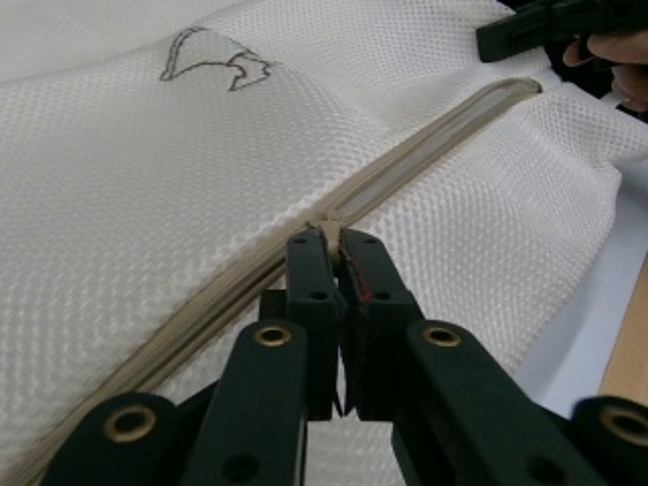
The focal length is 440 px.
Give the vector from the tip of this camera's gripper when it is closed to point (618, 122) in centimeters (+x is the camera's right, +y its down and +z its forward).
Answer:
(17.4, -7.9, 16.1)

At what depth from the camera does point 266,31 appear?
0.297m

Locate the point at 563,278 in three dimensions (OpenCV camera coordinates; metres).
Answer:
(0.115, 0.017, 0.221)

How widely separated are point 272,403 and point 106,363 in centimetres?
8.7

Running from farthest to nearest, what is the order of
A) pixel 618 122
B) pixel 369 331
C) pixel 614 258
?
pixel 614 258 → pixel 618 122 → pixel 369 331

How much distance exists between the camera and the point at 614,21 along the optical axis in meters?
0.282

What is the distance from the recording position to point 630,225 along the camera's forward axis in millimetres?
406

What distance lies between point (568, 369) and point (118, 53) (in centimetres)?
36.9

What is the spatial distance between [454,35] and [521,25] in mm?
43

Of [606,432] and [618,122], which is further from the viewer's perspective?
[618,122]

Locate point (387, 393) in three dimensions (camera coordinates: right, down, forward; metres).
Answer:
(0.011, 0.027, 0.081)

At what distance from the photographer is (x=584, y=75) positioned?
34.0 cm

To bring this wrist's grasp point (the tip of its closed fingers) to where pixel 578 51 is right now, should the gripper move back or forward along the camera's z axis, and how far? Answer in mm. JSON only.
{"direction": "forward", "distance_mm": 206}

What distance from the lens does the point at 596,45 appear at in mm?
296

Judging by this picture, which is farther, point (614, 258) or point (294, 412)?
point (614, 258)

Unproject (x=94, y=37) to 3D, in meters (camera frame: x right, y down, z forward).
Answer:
(-0.170, -0.152, 0.310)

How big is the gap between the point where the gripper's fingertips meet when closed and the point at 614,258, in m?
0.348

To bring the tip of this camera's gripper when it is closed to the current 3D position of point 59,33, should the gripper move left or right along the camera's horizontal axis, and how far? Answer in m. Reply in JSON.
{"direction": "left", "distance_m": 0.192}

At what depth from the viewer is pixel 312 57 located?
0.302 metres

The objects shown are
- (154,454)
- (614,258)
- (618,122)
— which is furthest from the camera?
(614,258)

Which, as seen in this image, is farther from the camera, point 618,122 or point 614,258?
point 614,258

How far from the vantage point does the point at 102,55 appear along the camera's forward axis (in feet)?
0.977

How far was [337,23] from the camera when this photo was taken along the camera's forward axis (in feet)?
1.034

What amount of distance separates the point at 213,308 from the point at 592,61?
0.331 m

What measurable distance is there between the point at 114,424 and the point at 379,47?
0.314m

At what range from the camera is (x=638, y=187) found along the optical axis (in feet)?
1.479

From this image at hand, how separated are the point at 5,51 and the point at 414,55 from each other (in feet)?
0.915
